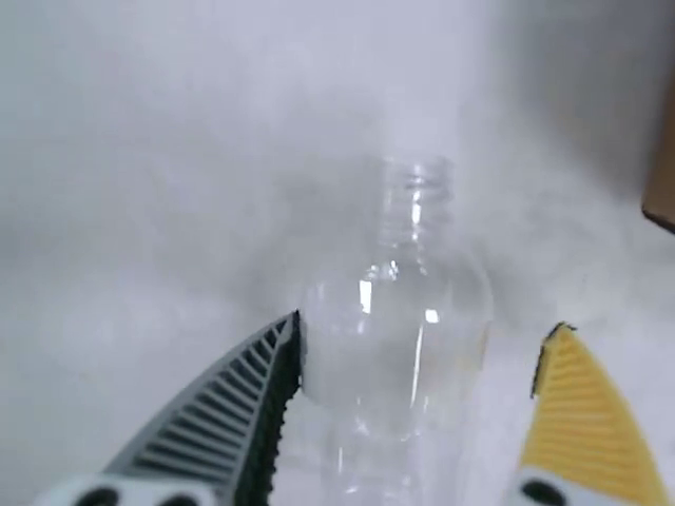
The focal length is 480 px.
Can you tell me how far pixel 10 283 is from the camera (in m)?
0.128

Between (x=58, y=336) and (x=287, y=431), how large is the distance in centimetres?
6.9

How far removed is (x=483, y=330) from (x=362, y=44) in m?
0.078

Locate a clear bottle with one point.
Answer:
(398, 364)

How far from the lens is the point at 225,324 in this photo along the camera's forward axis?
13.1 centimetres

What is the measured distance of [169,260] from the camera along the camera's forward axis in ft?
0.409

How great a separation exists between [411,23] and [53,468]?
0.542 feet

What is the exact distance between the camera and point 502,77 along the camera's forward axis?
10.8 centimetres

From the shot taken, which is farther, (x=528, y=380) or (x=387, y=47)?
(x=528, y=380)

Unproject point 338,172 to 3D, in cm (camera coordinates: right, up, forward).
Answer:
(0.0, 2.0, 11.6)

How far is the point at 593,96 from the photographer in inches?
4.30

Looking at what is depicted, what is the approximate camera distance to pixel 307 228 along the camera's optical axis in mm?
121

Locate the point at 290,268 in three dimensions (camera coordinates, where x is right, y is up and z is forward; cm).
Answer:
(-1.3, -0.4, 12.5)

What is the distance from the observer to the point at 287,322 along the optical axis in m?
0.123

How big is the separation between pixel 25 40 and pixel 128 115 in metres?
0.027

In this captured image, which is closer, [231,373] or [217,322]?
[231,373]

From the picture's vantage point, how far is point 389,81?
4.27 inches
